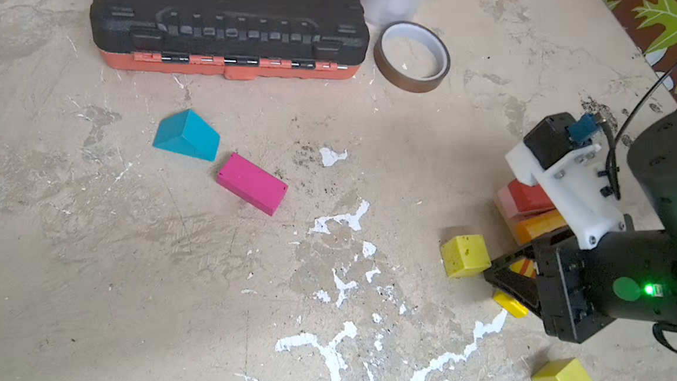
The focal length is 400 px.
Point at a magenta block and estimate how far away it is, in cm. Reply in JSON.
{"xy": [251, 184], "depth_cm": 36.0}
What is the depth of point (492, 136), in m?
0.466
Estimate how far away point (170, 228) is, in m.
0.343
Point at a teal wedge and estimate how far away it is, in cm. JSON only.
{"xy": [186, 136], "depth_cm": 35.3}
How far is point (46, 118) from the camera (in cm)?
35.9
